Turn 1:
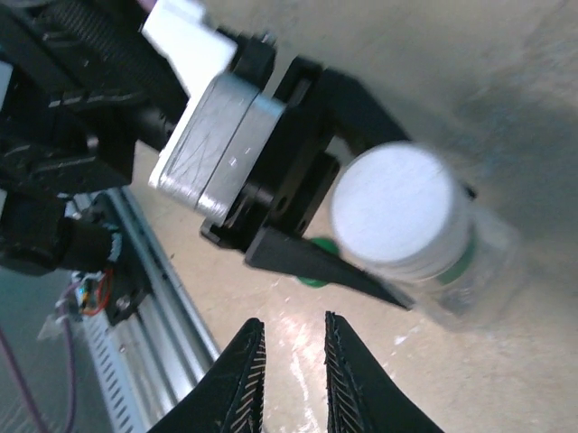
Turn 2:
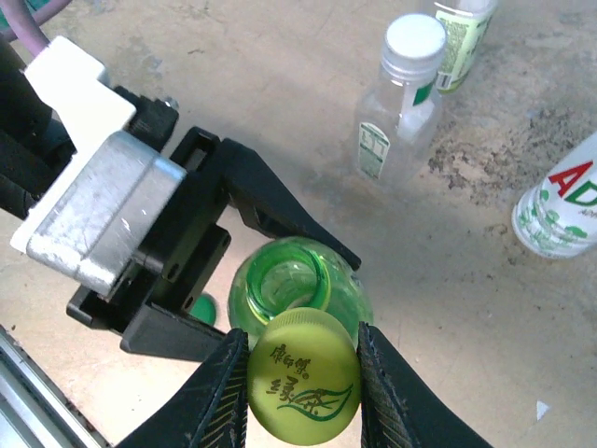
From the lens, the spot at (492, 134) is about 37.9 cm away.
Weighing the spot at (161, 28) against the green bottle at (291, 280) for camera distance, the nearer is the green bottle at (291, 280).
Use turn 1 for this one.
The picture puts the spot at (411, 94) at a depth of 29.5 cm.
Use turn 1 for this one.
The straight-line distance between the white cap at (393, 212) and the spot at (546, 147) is 19.3 cm.
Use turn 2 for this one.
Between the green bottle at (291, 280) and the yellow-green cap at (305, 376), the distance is 5.3 cm.
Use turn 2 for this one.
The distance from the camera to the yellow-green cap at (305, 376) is 8.9 cm.
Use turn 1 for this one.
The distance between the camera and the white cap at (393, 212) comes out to 10.3 cm.
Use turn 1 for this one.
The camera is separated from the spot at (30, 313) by 52.3 cm.
